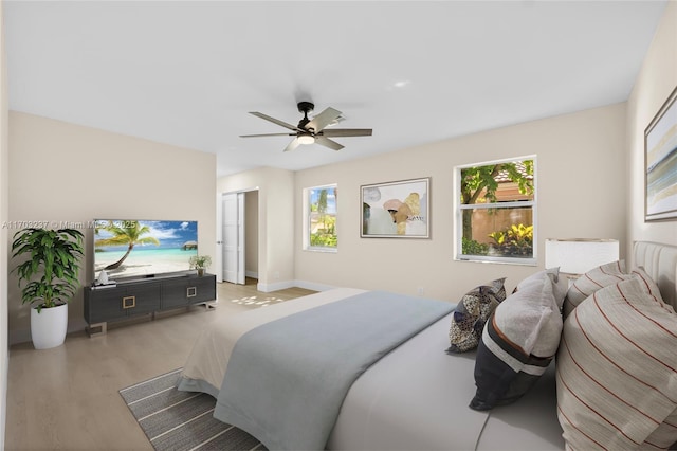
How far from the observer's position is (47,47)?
2.12m

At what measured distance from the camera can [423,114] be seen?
335 cm

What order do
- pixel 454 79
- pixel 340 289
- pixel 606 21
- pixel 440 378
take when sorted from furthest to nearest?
pixel 340 289
pixel 454 79
pixel 606 21
pixel 440 378

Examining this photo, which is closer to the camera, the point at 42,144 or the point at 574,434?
the point at 574,434

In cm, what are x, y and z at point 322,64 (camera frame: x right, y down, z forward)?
(-13, -125, 233)

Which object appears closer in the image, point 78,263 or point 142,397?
point 142,397

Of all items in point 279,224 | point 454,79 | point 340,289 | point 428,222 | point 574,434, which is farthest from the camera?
point 279,224

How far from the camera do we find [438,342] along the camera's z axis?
1762 mm

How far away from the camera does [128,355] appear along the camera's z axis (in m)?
2.89

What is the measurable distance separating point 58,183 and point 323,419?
4091 mm

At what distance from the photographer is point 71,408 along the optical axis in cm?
204

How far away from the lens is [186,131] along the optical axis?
12.7ft

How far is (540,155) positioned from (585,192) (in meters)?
0.62

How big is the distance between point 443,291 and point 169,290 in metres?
3.75

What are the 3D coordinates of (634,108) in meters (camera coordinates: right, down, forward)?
(2.61, -1.03, 2.65)

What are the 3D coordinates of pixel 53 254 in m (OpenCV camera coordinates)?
(-2.85, 0.29, 3.01)

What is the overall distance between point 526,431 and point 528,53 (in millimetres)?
2416

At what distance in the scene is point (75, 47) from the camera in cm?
212

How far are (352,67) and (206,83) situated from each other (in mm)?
1287

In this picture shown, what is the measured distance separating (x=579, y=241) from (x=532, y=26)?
1.72 m

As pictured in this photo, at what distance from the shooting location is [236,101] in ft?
9.73

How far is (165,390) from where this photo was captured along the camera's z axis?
226 centimetres
